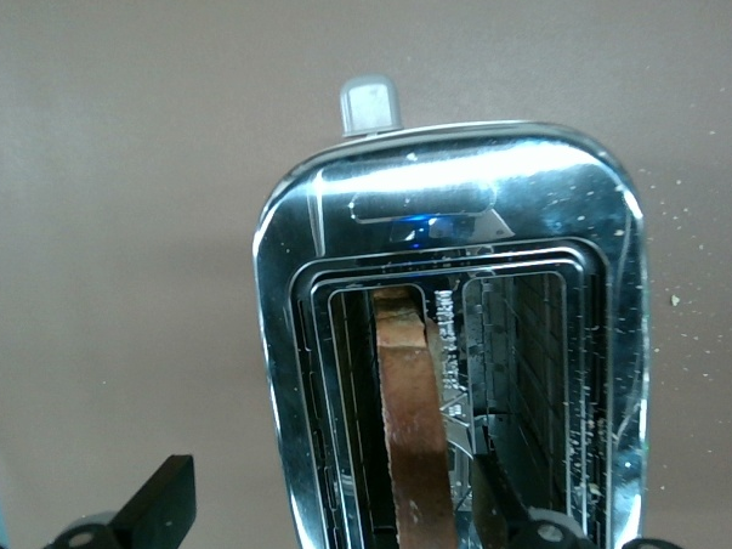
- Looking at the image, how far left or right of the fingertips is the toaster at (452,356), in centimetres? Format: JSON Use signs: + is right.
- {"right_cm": 4.4}
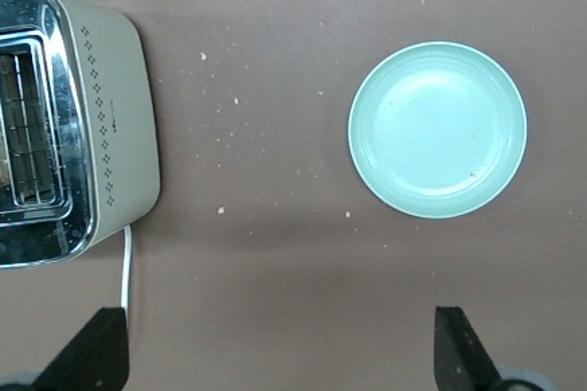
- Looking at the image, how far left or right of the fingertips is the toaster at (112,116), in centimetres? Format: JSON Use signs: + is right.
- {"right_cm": -18.6}
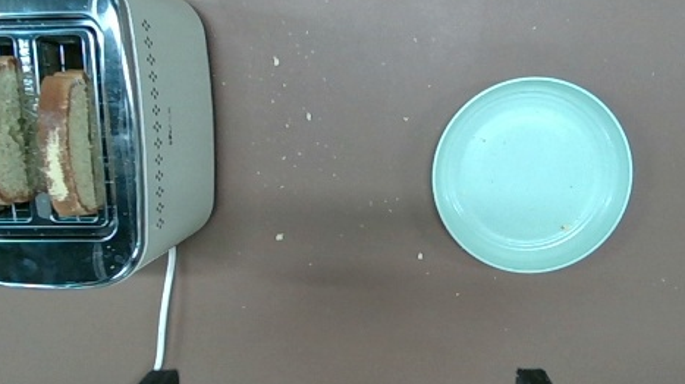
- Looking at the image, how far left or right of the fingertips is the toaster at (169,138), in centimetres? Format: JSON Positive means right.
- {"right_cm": -17.1}
